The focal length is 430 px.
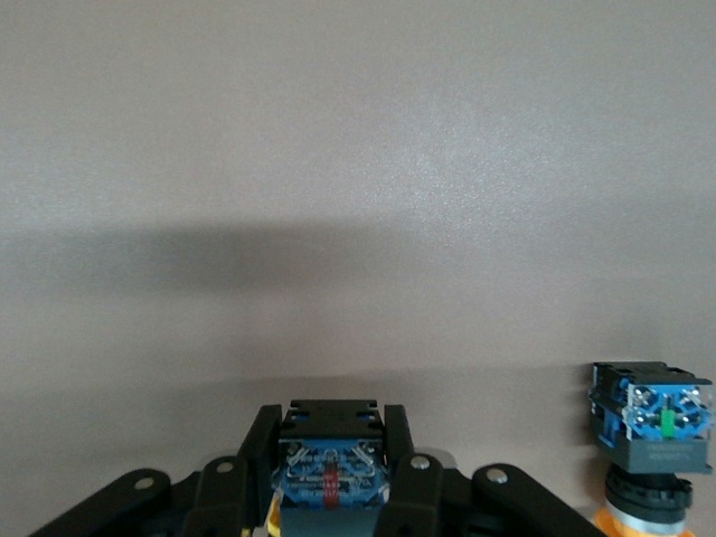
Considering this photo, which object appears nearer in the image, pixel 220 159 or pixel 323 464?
pixel 323 464

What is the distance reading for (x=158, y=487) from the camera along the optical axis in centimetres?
10.6

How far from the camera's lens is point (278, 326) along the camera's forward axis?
19.0 cm

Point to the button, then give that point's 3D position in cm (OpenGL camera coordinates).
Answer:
(332, 469), at (-0.9, -6.5, -14.0)

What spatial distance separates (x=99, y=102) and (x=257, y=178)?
0.236 feet

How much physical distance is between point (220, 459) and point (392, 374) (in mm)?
92

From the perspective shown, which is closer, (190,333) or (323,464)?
(323,464)

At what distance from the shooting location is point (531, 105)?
180mm

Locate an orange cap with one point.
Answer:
(613, 525)

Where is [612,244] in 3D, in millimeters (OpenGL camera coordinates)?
(110, 11, -188)

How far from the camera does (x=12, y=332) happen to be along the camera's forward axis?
0.617 feet

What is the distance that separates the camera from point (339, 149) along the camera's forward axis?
181 millimetres

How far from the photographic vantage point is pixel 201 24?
17.4 centimetres

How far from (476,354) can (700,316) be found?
0.337 feet

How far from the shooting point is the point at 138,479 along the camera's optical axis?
0.351 feet

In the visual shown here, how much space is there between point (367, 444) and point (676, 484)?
5.31 inches

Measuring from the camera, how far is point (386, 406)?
0.155 metres

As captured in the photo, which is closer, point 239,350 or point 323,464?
point 323,464

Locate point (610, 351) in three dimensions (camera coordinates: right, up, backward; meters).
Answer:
(0.112, -0.037, -0.194)
